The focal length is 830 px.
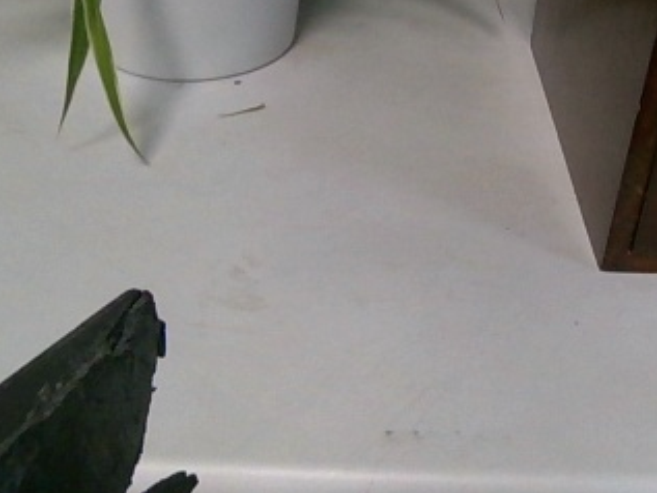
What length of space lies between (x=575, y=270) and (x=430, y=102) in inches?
7.01

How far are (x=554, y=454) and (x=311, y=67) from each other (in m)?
0.337

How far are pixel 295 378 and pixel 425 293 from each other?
78 millimetres

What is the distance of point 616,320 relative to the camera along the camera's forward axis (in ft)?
1.219

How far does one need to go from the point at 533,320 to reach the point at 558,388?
40 mm

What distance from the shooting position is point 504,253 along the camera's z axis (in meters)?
0.411

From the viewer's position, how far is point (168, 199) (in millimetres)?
451

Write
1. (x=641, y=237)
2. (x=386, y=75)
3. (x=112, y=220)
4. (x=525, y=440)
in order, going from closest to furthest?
(x=525, y=440) < (x=641, y=237) < (x=112, y=220) < (x=386, y=75)

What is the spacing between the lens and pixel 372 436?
0.329m

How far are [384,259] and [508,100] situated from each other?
0.185 m

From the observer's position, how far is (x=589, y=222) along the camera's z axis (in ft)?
1.360

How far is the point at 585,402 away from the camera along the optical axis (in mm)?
337

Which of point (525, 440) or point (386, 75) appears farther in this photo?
point (386, 75)

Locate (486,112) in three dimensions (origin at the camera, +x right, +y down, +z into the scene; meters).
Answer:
(0.102, -0.086, 0.522)

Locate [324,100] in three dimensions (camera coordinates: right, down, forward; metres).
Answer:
(-0.002, -0.095, 0.533)

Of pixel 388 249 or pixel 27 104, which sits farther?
pixel 27 104

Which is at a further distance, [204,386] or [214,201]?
[214,201]

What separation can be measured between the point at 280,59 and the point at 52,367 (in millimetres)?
510

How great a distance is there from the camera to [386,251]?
415 millimetres

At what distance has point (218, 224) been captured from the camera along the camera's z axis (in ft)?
1.421

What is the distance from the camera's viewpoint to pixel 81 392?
84 mm

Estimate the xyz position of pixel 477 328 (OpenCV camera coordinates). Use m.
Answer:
(0.067, 0.037, 0.372)

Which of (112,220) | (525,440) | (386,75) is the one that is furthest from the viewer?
(386,75)
